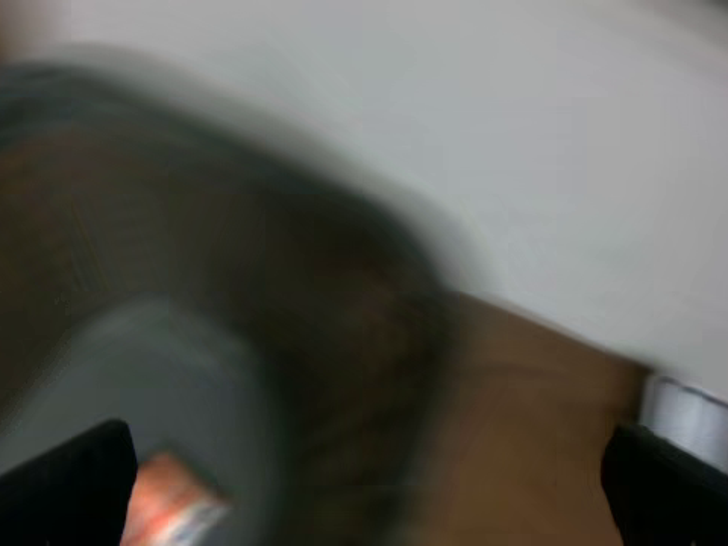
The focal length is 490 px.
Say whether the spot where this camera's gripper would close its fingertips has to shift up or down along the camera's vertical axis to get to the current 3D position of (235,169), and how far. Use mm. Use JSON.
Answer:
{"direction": "up", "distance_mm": 99}

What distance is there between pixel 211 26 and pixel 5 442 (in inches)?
15.29

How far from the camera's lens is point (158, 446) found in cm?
41.3

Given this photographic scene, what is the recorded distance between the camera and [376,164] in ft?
1.658

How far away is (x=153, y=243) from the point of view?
38.9 centimetres

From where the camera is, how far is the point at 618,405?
1.951 feet

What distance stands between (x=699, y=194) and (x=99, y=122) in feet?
1.499

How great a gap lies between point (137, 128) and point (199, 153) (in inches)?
1.62

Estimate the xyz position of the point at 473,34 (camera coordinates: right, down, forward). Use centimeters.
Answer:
(8.4, -18.2, 37.3)

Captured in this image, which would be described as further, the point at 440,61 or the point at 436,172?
the point at 436,172

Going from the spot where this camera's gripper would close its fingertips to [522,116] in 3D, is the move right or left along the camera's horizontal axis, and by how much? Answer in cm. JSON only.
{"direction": "right", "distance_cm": 13.2}

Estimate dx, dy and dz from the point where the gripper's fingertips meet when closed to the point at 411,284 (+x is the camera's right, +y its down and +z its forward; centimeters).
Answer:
(3.2, -2.6, 23.0)

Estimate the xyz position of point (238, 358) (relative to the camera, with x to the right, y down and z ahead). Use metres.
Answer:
(-0.118, 0.081, 0.465)

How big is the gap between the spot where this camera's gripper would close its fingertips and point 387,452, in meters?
0.215

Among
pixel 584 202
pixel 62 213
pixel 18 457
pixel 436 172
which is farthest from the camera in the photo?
pixel 436 172

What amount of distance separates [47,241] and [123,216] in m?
0.052

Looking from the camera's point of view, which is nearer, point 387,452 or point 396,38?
point 387,452

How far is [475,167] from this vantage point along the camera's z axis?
463 mm

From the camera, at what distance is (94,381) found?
42.4 cm

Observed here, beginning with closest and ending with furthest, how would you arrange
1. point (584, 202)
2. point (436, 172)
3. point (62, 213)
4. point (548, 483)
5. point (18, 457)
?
point (62, 213) < point (18, 457) < point (584, 202) < point (436, 172) < point (548, 483)

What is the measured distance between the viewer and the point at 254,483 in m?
0.417

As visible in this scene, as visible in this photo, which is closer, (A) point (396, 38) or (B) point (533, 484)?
(A) point (396, 38)

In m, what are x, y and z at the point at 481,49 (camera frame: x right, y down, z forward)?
(0.091, -0.173, 0.380)

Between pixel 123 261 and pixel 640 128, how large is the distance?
16.81 inches

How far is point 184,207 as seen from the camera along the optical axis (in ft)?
1.153

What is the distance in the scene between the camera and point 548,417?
0.562 m

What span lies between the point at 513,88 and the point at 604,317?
30.9cm
